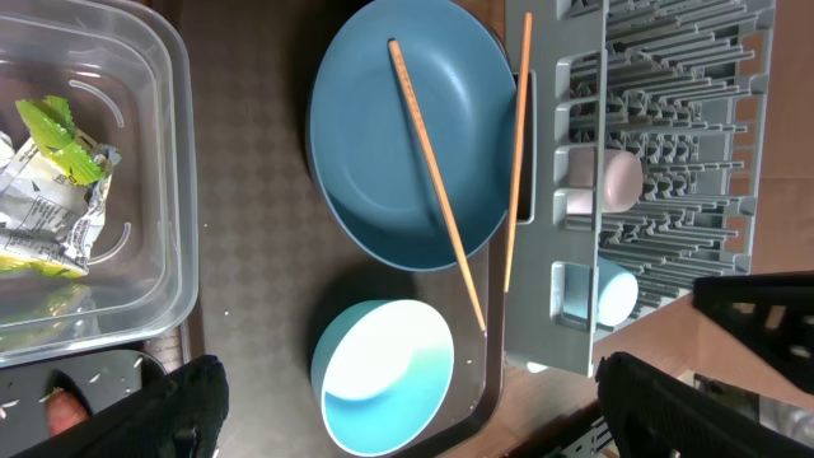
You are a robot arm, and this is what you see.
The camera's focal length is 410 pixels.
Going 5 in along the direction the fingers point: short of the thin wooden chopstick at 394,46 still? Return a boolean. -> True
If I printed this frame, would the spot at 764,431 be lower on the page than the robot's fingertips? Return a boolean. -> True.
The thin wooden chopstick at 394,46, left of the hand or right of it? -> Left.
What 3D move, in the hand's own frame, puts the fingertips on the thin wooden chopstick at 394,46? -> 0.5 in to the left, 2.3 in up and 10.8 in forward.
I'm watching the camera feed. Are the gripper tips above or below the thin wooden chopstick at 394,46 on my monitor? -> Below.
